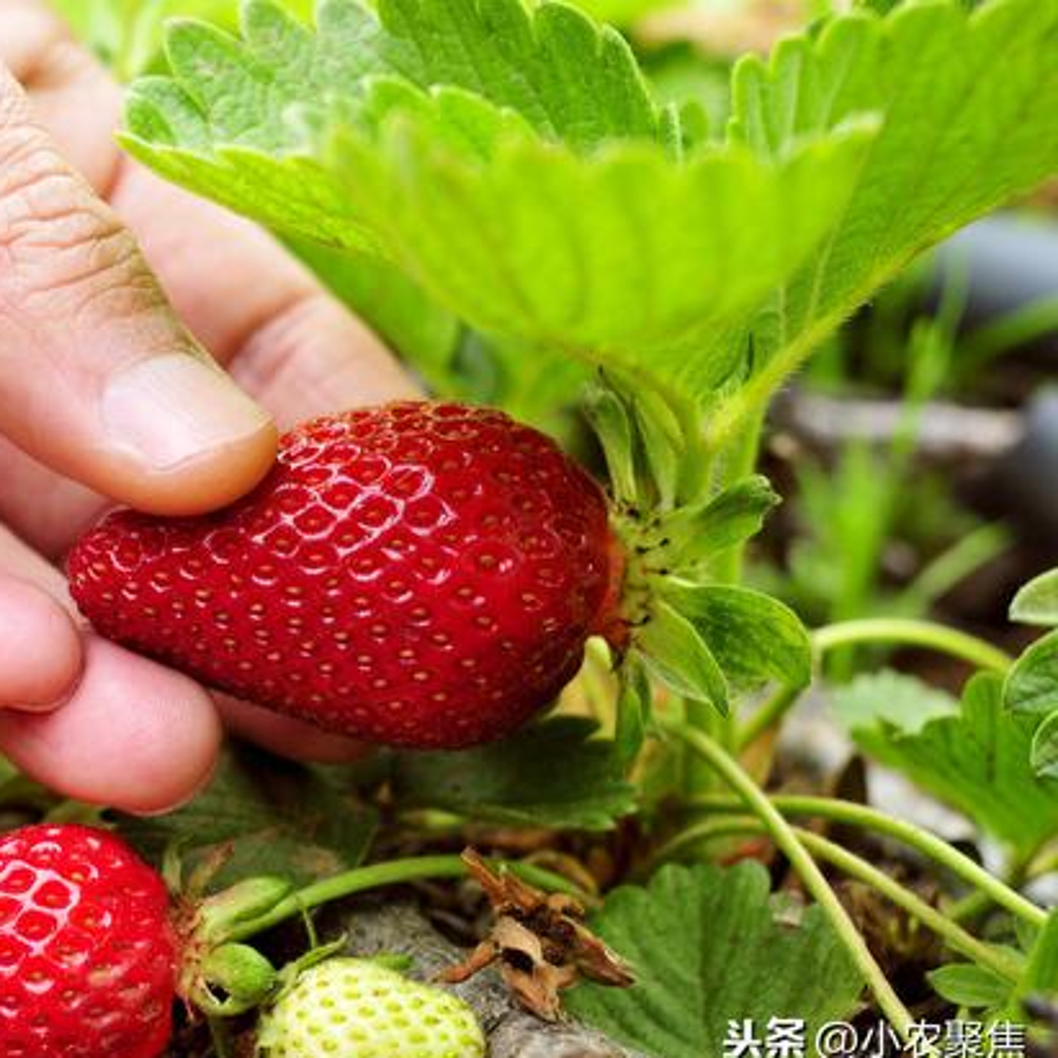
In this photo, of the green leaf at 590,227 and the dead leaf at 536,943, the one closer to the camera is the green leaf.
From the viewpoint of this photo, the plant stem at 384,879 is 31 cm away.
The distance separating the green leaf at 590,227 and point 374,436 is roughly 5 cm.
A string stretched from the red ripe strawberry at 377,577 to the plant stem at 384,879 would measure 4 cm.
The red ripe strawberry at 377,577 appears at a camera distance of 28 cm.
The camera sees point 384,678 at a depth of 29 cm.
